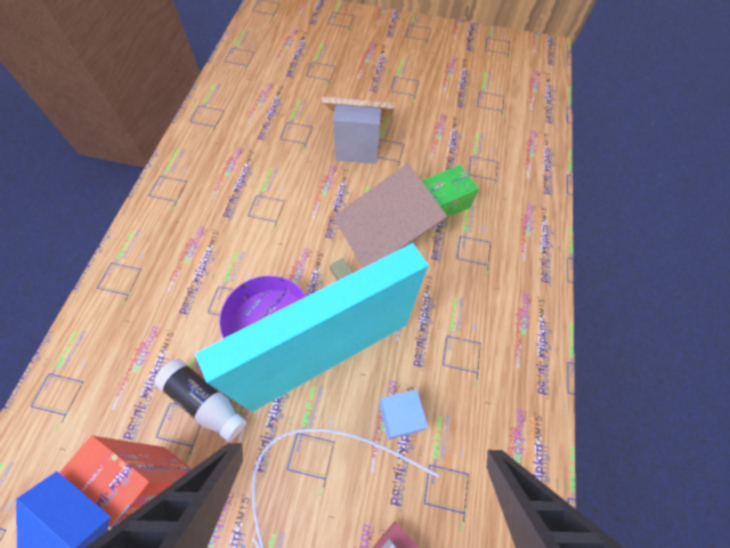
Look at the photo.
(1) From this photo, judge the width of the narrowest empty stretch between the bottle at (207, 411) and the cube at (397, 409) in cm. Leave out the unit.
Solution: 17.0
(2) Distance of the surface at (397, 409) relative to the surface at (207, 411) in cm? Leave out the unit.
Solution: 23.0
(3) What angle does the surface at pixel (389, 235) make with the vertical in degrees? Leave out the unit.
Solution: 66
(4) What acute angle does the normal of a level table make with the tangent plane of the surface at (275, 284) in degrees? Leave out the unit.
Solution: 2
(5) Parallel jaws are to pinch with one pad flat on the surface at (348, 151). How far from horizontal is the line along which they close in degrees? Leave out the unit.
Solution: 0
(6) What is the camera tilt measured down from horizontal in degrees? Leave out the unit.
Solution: 64
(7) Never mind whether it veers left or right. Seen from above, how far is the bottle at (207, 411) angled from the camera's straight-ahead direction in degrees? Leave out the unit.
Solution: 57
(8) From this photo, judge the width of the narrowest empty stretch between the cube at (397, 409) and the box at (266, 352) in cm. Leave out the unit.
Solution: 7.4
